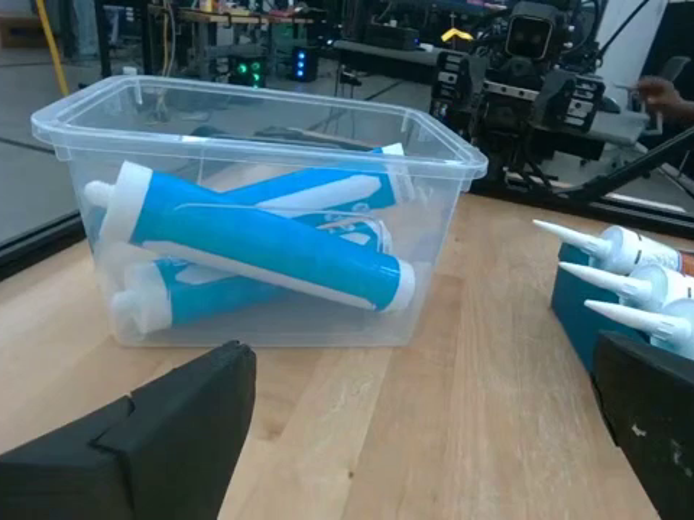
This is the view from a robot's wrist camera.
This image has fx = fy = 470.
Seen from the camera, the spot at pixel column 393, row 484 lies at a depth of 0.25 metres.
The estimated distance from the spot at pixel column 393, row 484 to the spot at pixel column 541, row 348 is 0.19 metres.
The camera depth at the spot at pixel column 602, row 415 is 0.31 metres.
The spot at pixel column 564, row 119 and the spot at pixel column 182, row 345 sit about 0.45 metres from each other.
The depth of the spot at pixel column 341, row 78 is 1.32 metres.
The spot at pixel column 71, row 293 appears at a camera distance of 0.37 metres.
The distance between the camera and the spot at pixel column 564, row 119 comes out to 0.51 metres.
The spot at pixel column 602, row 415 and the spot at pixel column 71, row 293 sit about 0.40 metres from each other.
